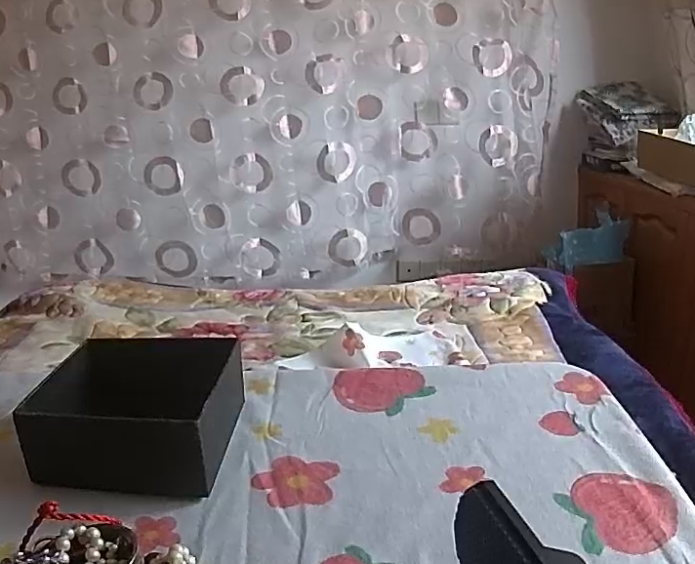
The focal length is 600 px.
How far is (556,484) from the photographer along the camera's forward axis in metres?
0.352

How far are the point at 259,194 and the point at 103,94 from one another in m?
0.695

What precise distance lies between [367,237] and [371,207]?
0.116 m

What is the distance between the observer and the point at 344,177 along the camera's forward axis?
2195 mm

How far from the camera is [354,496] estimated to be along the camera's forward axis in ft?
1.149

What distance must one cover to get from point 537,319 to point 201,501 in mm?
1066

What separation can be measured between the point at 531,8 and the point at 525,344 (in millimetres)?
1473

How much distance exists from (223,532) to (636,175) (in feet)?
6.336

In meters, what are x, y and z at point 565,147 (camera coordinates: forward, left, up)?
(2.212, -0.869, 0.520)

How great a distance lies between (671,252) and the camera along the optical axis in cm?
164.2

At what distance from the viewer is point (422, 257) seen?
2.293 metres

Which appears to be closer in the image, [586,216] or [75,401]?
[75,401]

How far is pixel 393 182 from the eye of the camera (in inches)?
87.16

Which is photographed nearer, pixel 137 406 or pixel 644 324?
pixel 137 406

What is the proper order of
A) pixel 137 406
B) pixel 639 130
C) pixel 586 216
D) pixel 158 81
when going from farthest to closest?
1. pixel 586 216
2. pixel 158 81
3. pixel 639 130
4. pixel 137 406

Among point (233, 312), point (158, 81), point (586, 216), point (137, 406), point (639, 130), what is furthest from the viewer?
point (586, 216)

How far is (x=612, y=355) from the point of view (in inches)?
44.57

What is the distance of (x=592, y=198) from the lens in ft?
6.999

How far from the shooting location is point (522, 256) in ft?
7.535

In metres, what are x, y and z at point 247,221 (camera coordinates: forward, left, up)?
(2.212, 0.368, 0.228)

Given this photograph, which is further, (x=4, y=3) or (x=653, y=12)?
(x=653, y=12)

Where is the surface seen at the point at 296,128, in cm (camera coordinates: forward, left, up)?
(212.9, 17.1, 55.6)

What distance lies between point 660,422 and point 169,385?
821 millimetres
